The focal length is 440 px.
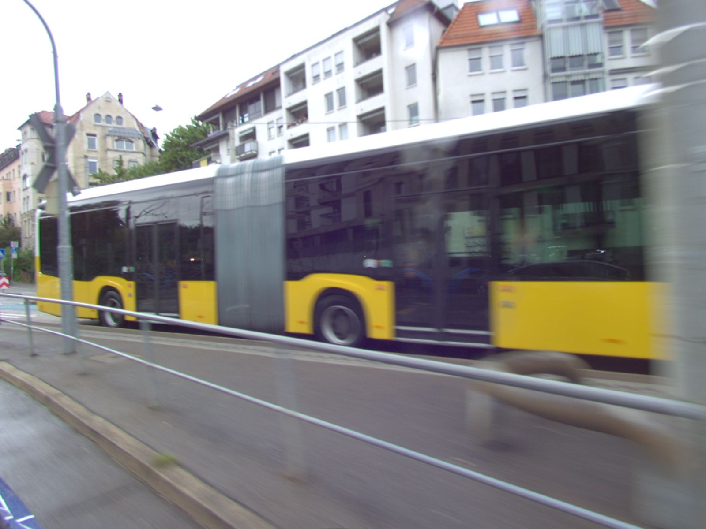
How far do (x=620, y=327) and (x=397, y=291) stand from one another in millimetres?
2670

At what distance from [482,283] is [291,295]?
307 centimetres

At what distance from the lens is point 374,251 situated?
650 cm

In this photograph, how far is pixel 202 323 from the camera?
822 cm

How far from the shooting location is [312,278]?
275 inches

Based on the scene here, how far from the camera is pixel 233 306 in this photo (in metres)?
7.87

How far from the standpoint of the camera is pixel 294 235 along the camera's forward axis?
7158mm

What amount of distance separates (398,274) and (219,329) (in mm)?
4932

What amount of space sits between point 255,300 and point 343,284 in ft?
6.01

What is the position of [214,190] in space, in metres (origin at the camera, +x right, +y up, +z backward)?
(-2.55, 1.32, -8.00)

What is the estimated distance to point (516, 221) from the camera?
7877mm

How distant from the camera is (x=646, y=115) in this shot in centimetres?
303

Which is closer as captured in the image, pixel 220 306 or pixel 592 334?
pixel 592 334

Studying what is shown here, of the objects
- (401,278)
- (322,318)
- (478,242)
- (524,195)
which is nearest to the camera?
(478,242)

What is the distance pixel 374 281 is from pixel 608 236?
297cm

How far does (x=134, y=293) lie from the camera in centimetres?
918

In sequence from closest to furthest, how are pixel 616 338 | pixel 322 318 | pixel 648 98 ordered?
pixel 648 98 < pixel 616 338 < pixel 322 318

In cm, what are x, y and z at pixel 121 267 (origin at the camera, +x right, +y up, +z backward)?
(-500, -6, -931)

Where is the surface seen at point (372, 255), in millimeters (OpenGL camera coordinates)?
(284, 128, -6491)

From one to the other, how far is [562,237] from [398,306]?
7.53 ft

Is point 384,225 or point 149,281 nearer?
point 384,225

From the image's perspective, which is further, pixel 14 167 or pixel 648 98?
pixel 14 167

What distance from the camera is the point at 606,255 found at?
201 inches
